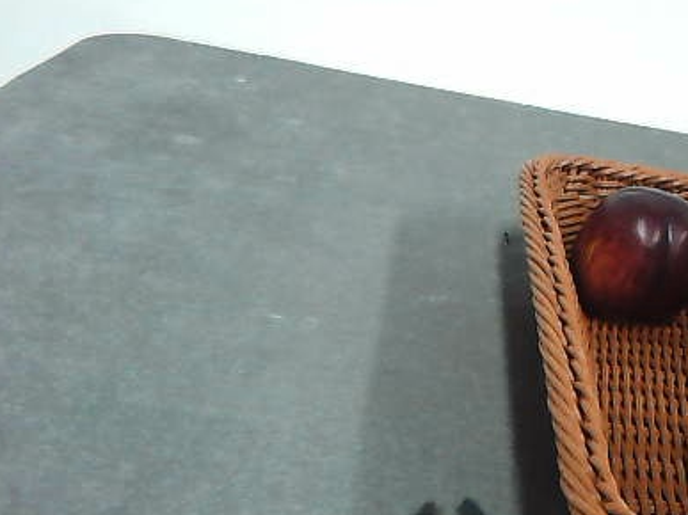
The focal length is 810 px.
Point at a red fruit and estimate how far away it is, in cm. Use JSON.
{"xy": [640, 245], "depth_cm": 37.1}
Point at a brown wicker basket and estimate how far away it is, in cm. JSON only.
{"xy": [637, 391], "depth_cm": 35.6}
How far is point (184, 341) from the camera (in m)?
0.343
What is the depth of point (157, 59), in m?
0.641
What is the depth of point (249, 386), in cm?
32.6
